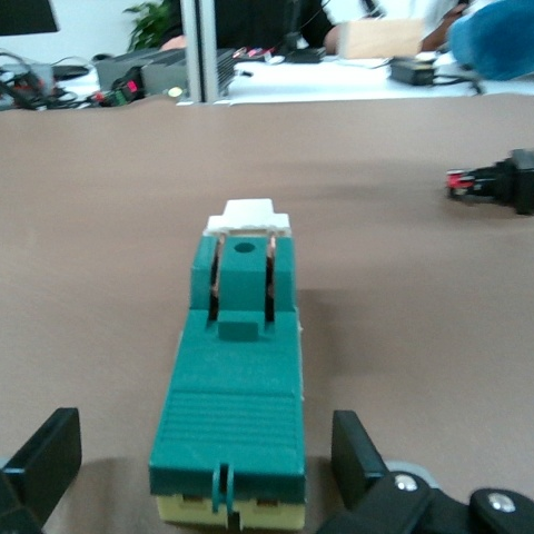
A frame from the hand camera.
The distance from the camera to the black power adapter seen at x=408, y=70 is 31 inches.
